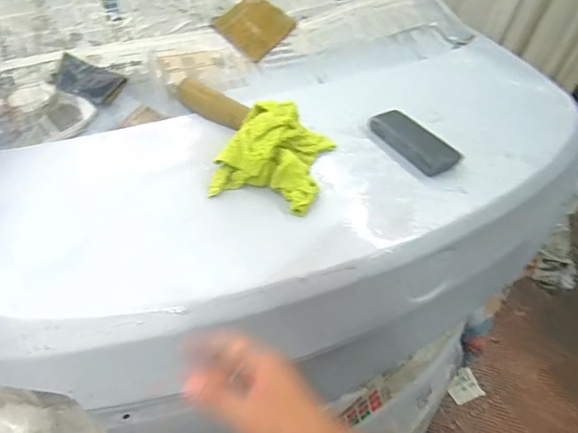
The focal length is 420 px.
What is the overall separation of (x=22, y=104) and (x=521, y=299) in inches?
71.73

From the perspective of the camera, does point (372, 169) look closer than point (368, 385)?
Yes

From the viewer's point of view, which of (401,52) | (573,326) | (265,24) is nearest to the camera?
(265,24)

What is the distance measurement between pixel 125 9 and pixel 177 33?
0.10 meters

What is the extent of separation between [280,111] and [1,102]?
1.411 ft

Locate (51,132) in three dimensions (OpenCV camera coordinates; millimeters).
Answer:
(-367, -130, 608)

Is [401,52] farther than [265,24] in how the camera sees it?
Yes

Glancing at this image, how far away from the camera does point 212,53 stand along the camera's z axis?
0.74 metres

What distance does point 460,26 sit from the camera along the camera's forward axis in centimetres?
102.6

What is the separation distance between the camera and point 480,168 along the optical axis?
0.68 metres

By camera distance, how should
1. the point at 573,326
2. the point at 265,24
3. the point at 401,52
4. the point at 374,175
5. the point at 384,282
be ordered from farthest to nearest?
the point at 573,326 > the point at 401,52 > the point at 265,24 > the point at 374,175 > the point at 384,282

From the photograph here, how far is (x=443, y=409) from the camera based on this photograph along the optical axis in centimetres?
147.6

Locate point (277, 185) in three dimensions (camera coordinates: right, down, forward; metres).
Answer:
(-0.018, -0.042, 0.572)

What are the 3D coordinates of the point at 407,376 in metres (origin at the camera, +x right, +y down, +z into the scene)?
(0.254, 0.351, 0.950)

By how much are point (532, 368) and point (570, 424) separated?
199 mm

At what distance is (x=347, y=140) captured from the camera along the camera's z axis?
2.313 feet

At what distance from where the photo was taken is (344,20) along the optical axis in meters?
0.89

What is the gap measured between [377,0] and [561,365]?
144.8 cm

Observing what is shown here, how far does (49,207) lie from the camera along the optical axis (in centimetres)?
57.5

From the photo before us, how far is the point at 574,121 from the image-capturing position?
88.8cm

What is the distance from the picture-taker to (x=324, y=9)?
2.866 ft

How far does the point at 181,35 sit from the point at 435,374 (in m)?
0.94

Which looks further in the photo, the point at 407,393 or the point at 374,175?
the point at 407,393
